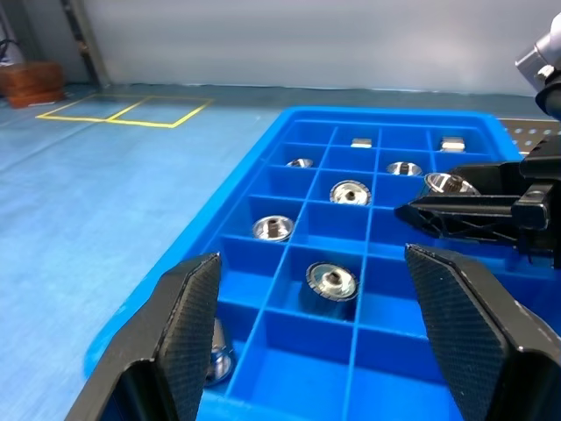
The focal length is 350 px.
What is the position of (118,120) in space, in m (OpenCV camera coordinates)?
(-0.289, -0.163, 0.592)

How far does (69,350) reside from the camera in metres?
0.212

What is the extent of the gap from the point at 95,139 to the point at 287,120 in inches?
13.35

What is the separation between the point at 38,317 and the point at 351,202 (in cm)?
24.8

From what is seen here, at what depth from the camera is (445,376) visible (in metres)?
0.081

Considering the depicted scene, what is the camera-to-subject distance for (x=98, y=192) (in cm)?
38.2

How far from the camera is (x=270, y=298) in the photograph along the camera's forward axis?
0.193m

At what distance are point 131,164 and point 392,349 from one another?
393mm

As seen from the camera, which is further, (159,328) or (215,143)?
(215,143)

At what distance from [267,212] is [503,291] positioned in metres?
0.217

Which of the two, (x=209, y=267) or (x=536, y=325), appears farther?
(x=209, y=267)

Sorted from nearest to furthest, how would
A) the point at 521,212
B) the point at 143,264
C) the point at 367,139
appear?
the point at 521,212, the point at 143,264, the point at 367,139

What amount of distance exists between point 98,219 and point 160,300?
307 millimetres

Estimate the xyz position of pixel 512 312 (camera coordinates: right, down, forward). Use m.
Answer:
(0.044, 0.019, 0.065)

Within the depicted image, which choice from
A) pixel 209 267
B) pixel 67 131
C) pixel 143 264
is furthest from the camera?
pixel 67 131

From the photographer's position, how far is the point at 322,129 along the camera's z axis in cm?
38.6

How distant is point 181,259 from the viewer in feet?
0.640

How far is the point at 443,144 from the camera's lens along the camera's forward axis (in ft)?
1.135

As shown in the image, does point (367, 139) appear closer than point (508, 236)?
No

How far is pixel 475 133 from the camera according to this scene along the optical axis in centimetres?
34.5

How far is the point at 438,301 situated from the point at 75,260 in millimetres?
294

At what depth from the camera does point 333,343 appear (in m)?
0.180

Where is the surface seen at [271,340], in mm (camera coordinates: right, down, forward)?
(-7, 73, 194)
